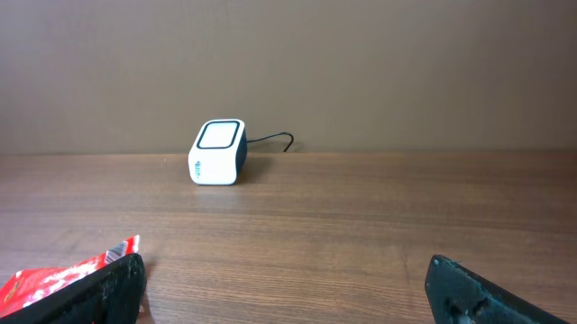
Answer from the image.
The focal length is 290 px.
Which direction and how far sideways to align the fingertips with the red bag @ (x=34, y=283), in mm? Probably 264 mm left.
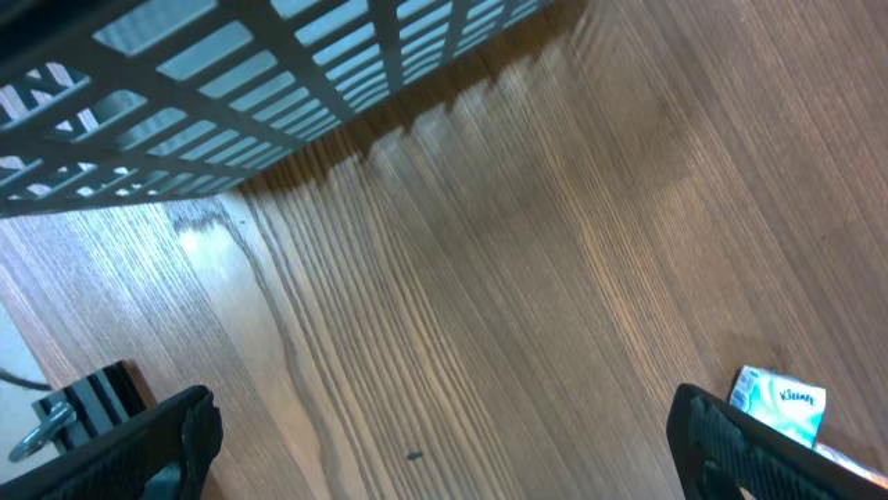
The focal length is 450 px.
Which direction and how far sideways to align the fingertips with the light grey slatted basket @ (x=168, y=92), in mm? Probably 83 mm left.
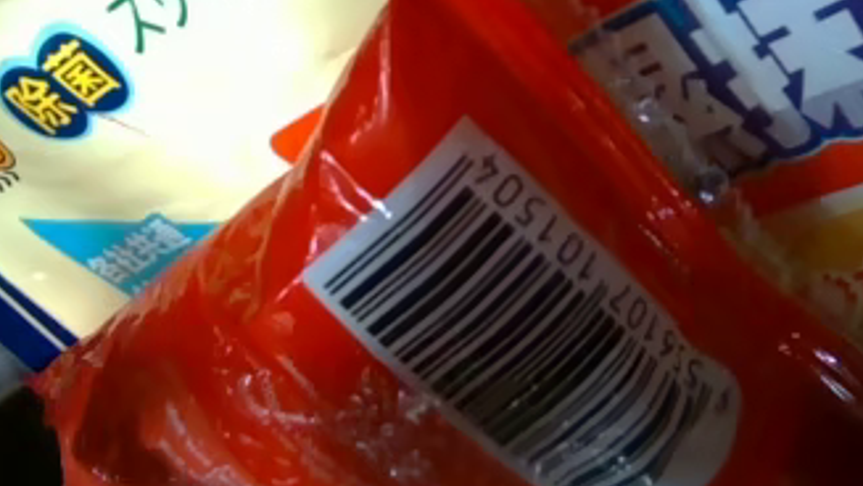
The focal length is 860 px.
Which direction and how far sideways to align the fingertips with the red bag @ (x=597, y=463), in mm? Probably 12 mm right.
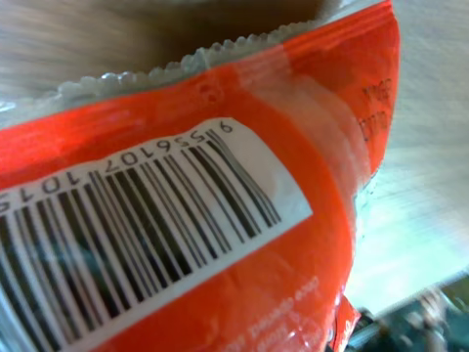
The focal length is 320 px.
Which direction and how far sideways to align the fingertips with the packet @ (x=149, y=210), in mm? Probably 17 mm left.
